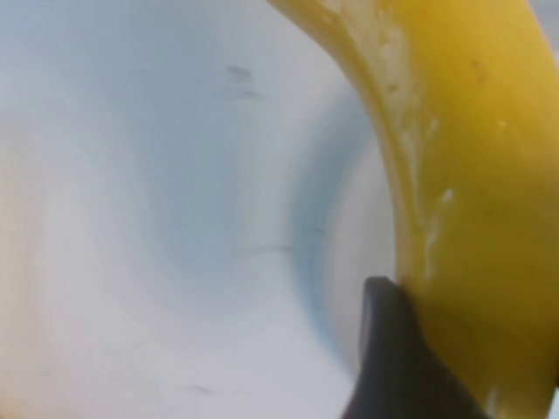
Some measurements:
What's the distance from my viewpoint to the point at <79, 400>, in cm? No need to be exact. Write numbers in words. twenty-five centimetres
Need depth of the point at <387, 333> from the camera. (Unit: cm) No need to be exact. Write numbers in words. nine centimetres
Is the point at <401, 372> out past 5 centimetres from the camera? yes
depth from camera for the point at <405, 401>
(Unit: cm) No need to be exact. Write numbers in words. seven centimetres
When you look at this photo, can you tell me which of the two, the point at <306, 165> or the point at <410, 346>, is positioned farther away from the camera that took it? the point at <306, 165>
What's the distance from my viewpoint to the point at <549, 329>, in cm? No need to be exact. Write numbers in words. ten centimetres
